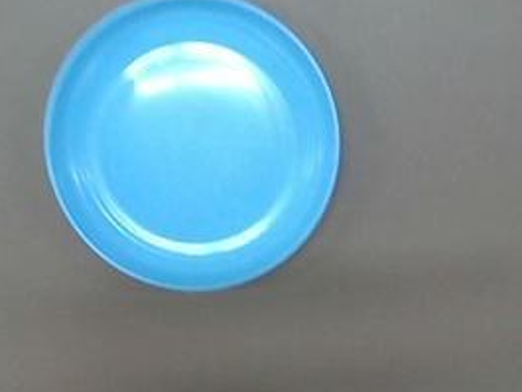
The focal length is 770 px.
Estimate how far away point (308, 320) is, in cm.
56.0
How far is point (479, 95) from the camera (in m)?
0.523
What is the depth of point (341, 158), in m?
0.534
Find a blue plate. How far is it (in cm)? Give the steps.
Pixel: (194, 138)
Opposite edges: (44, 141), (339, 141)
Size in the image = 339 - 44 = 295 px
Real size: about 19.8 cm
Depth = focal length * real size / size in the image = 770 * 19.8 / 295 = 51.7 cm
